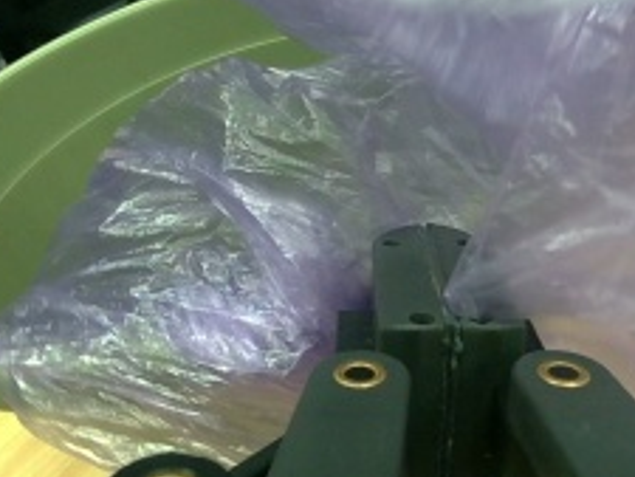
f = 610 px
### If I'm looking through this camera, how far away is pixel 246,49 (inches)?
I'd estimate 11.2 in.

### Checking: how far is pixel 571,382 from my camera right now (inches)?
Roughly 2.8 in.

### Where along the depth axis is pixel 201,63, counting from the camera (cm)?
I'd say 28.4 cm.

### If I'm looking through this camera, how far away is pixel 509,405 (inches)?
Somewhere near 3.0 in.

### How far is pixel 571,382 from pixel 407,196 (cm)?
Close to 7.7 cm.

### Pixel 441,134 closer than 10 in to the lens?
yep

